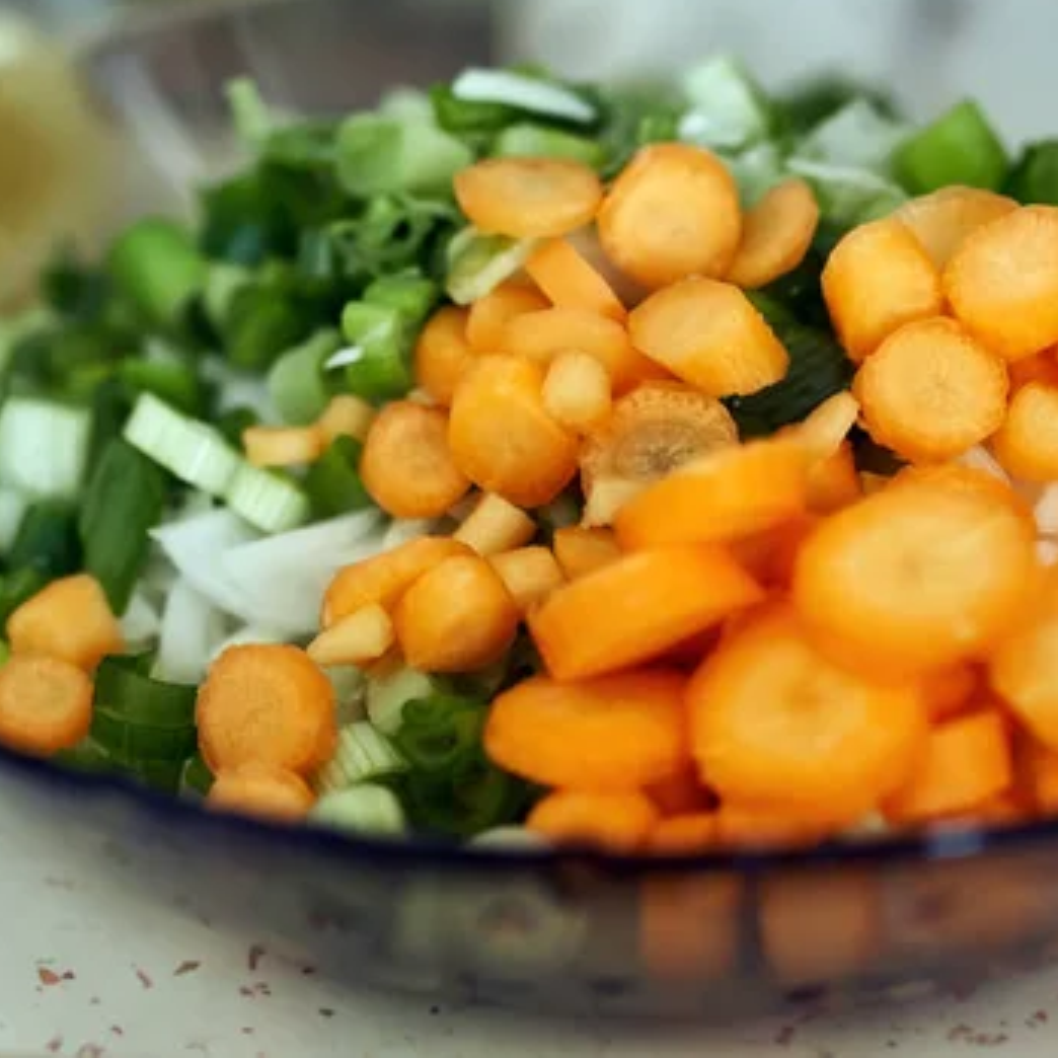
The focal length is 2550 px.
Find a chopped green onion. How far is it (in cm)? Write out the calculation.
Location: (953, 153)
Edge pixels: (895, 168), (1001, 141)
Size in pixels = √((1001 - 895)² + (168 - 141)²) = 109 px
True size ≈ 1.6 cm
Depth = focal length × true size / size in pixels = 2550 × 1.6 / 109 = 37.4 cm
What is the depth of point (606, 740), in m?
0.28
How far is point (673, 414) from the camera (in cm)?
31.1
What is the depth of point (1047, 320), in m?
0.30
